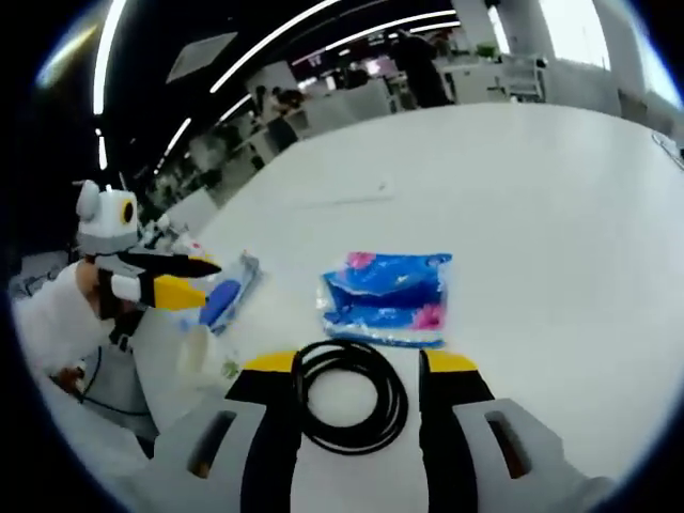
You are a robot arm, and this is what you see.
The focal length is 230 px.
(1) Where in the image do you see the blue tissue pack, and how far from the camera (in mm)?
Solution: (387, 297), 221 millimeters
